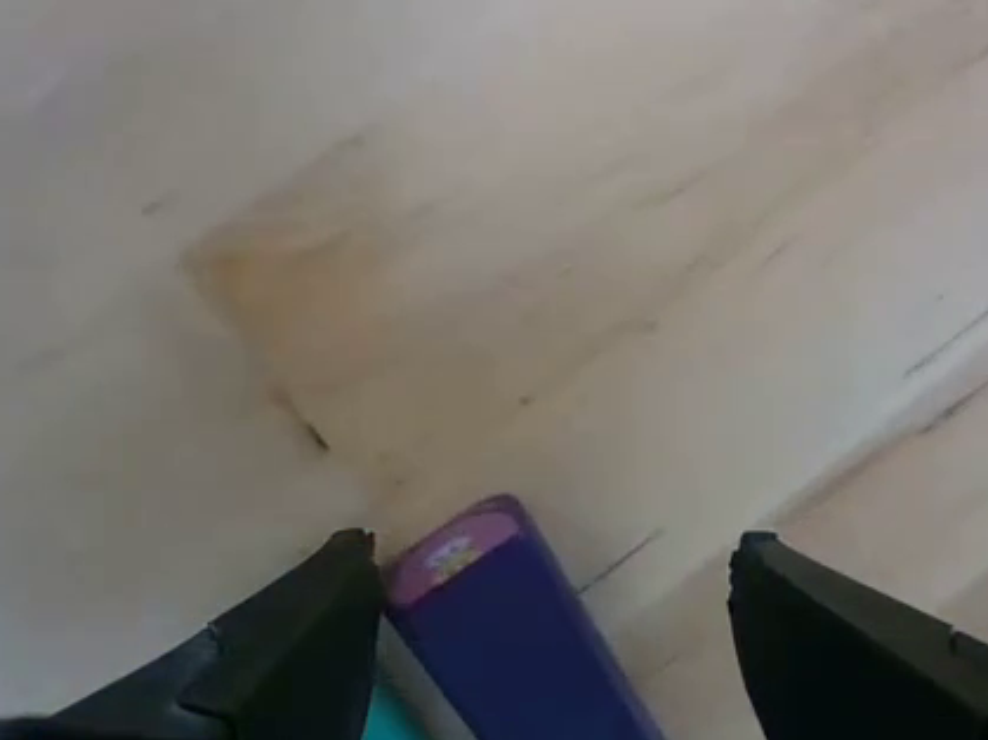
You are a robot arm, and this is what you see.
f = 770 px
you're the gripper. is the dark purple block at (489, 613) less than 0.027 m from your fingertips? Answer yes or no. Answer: Yes.
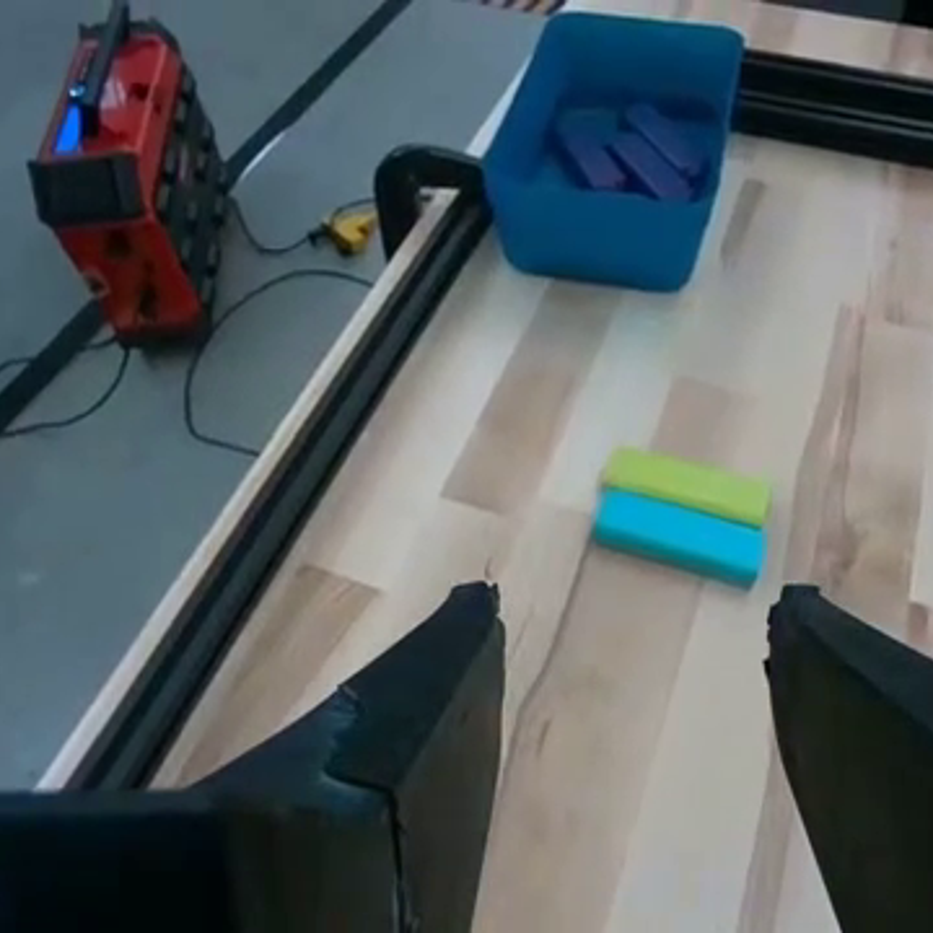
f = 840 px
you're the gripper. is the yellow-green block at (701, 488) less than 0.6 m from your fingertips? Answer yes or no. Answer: Yes.
